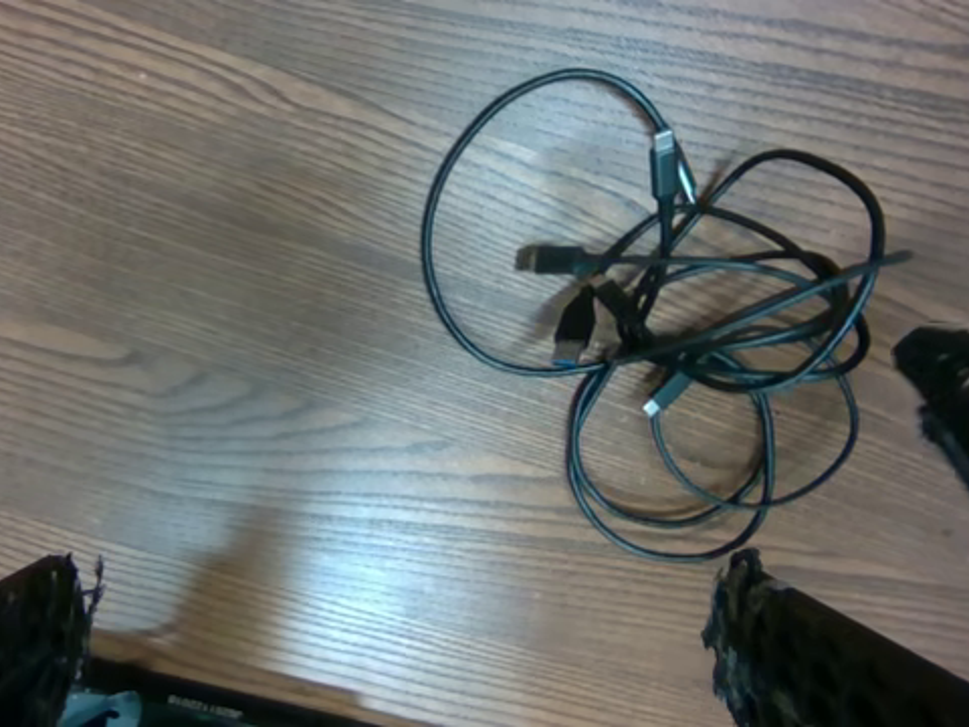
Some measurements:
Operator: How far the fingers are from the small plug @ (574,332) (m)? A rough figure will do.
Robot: 0.25 meters
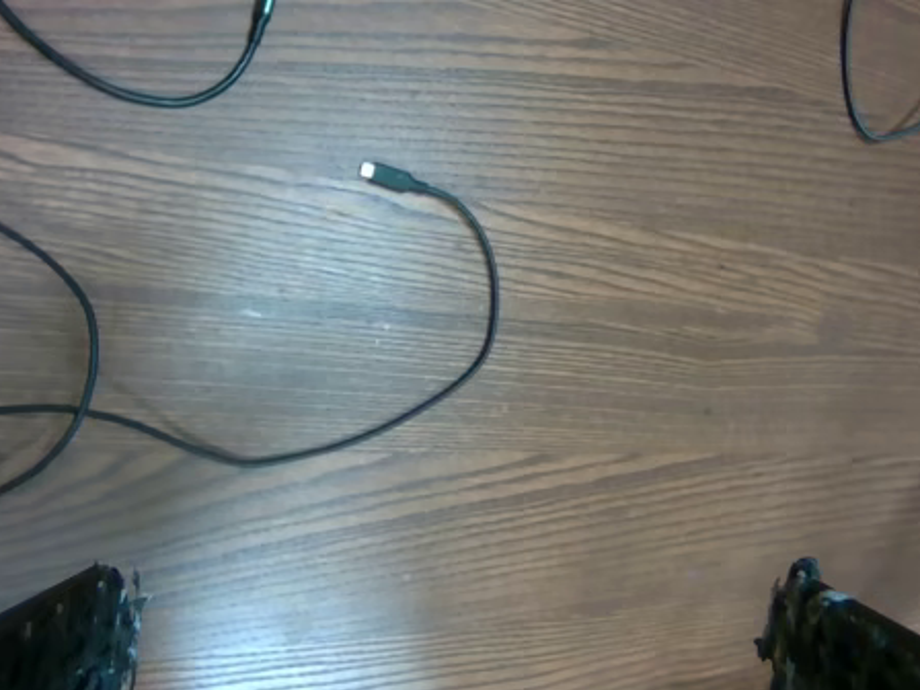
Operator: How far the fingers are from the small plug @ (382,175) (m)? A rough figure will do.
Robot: 0.35 meters
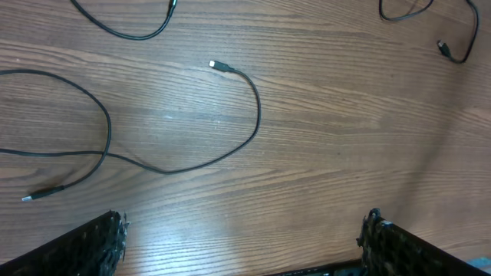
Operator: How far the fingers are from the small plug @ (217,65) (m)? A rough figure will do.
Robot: 0.35 meters
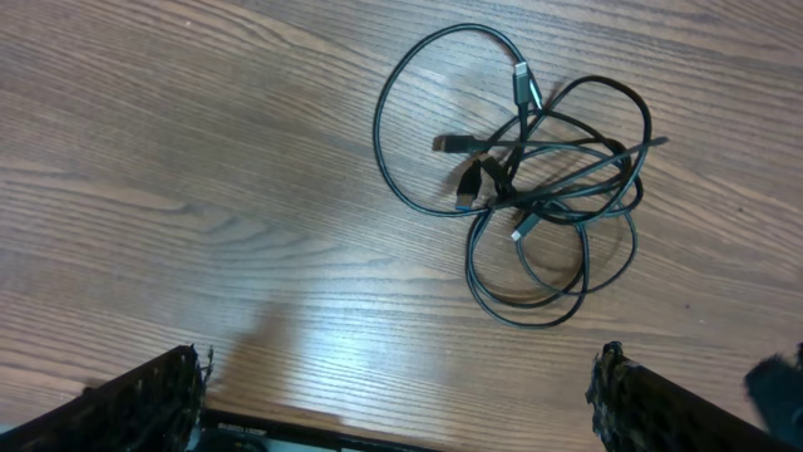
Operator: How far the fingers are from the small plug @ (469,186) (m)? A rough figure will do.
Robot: 0.25 meters
